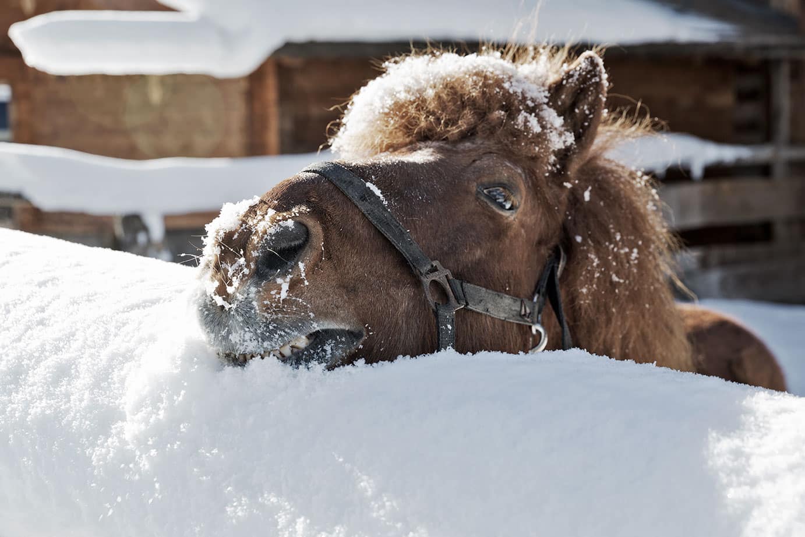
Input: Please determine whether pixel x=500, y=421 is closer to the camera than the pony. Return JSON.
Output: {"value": true}
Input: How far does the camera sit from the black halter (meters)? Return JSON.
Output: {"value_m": 1.26}
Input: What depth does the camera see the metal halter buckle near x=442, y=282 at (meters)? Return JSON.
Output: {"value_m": 1.26}
